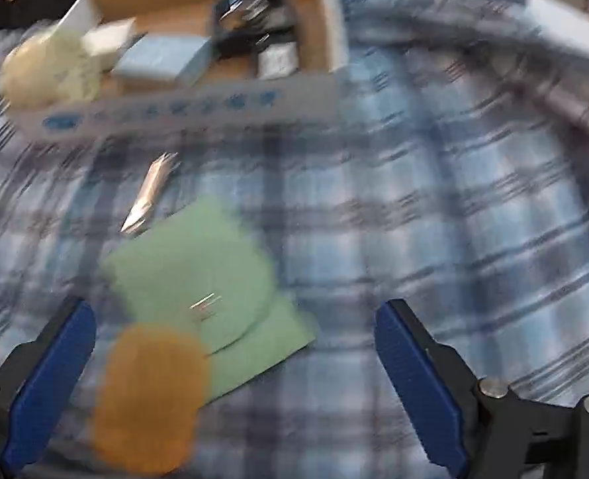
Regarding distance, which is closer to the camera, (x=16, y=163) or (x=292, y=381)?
(x=292, y=381)

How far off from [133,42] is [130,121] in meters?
0.114

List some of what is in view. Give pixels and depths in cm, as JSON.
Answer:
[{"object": "green pouch", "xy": [214, 279], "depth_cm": 18.8}, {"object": "checked cloth", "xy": [498, 213], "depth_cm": 20.0}]

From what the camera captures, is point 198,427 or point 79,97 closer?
point 198,427

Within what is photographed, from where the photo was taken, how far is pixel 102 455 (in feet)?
0.462

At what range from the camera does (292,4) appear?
31.7 cm

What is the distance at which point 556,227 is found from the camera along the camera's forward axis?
19.2cm

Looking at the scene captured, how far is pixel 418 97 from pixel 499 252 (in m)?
0.120

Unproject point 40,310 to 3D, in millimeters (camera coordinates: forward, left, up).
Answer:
(192, 138, -43)

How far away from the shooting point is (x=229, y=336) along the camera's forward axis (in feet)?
0.580

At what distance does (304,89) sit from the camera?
224 millimetres

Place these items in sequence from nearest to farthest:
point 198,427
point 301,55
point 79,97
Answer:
point 198,427 < point 79,97 < point 301,55

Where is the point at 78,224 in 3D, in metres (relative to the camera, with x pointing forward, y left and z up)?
(0.221, 0.129, 0.007)

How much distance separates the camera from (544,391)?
15.1cm

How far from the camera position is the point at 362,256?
0.646ft

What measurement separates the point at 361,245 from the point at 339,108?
101mm

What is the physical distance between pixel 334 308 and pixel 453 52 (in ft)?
0.705

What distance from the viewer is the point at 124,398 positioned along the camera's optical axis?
0.489 ft
